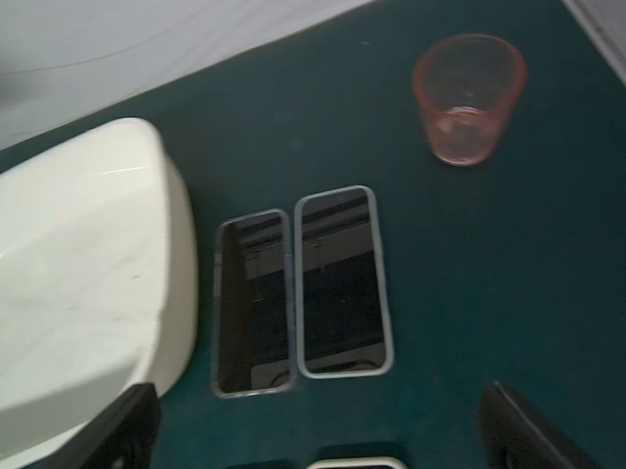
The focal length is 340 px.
To reach the phone at 342,307, the hand has to go right.
The approach depth from the fingertips to the phone at 342,307 is about 161 millimetres.
